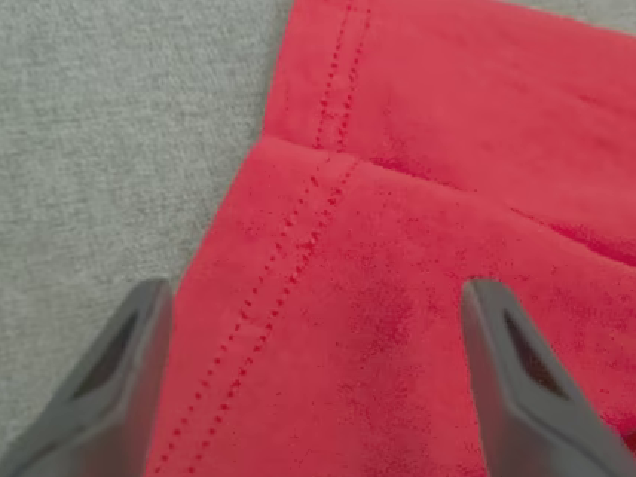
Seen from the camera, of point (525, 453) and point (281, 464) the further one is point (281, 464).
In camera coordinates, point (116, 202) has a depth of 137 mm.
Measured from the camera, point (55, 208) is 134 mm away.
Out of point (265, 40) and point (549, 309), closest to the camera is point (549, 309).
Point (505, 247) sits 135 mm from the camera.
